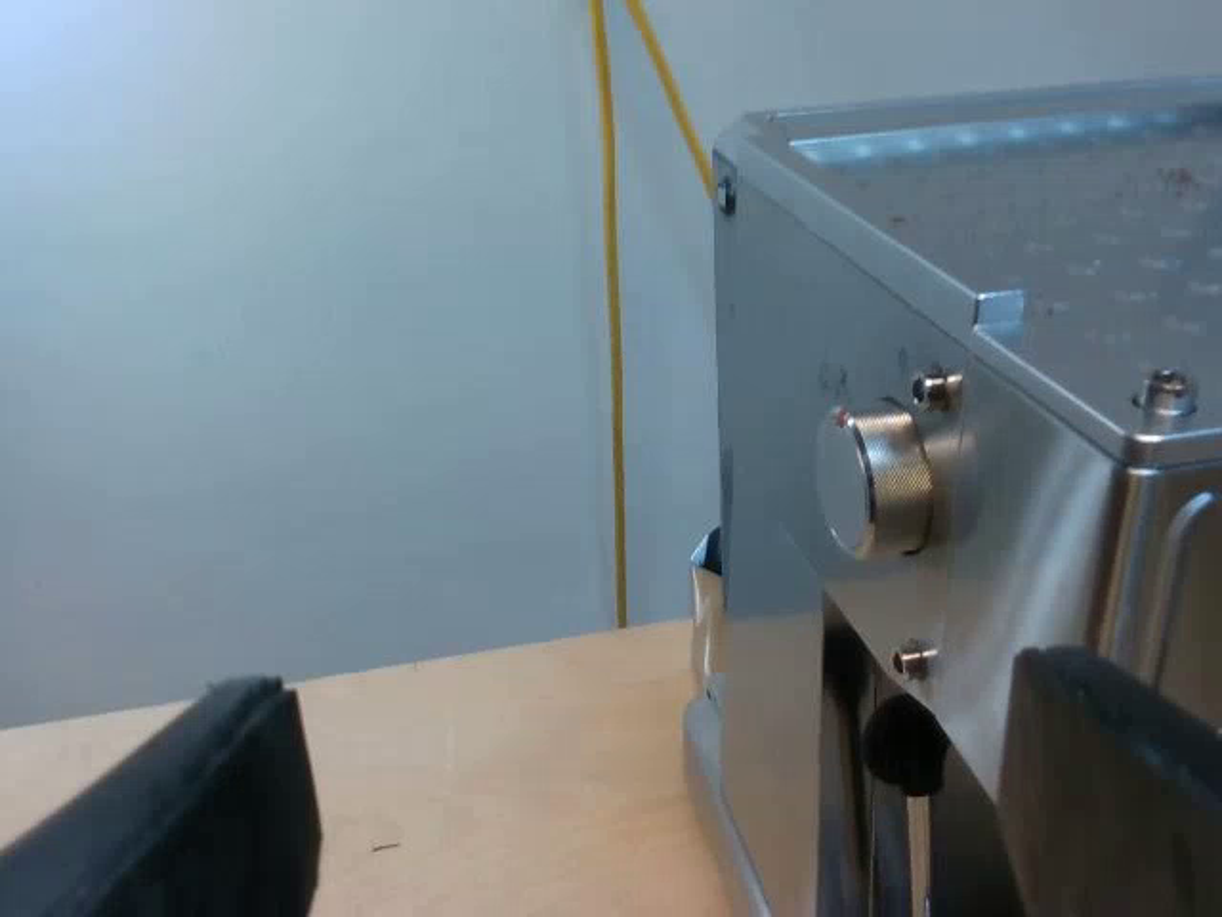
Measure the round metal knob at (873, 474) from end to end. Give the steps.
Physical size: about 3.4 cm
Edge pixels: (866, 413), (884, 555)
Size in the image = sqrt((884 - 866)^2 + (555 - 413)^2) = 143 px
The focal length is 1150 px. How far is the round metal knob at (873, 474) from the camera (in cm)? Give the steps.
Depth = focal length * physical size / size in the image = 1150 * 3.4 / 143 = 27.3 cm
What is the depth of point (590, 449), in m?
1.15
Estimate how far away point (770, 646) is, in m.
0.41
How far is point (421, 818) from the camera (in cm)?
56.1
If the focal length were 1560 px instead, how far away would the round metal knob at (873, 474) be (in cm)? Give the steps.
Depth = focal length * physical size / size in the image = 1560 * 3.4 / 143 = 37.1 cm
